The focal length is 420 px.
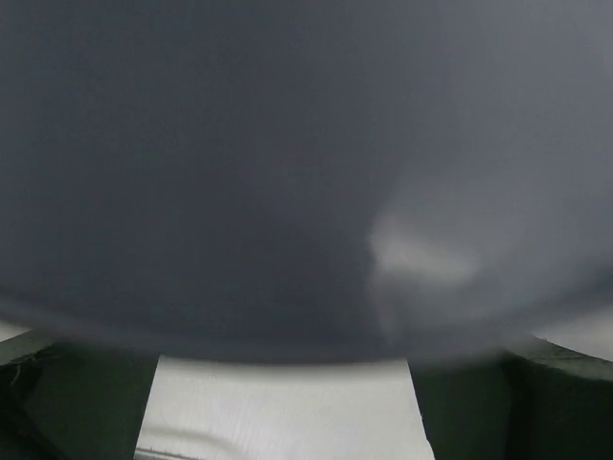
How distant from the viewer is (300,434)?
0.294 meters

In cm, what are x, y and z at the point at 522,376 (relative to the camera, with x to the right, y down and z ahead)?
(3.7, 2.5, 7.2)

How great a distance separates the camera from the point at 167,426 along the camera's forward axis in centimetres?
27.3

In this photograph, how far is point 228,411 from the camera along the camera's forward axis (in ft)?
0.924

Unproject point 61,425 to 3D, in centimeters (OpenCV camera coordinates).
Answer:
(-4.8, 3.8, 7.5)

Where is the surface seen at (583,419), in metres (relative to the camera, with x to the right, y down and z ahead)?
(0.038, 0.026, 0.057)

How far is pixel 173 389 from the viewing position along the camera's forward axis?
0.892 ft

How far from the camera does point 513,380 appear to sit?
0.244 feet

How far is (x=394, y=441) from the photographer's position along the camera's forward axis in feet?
1.003

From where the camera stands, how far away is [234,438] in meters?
0.284

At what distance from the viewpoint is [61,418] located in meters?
0.075

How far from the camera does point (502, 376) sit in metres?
0.078
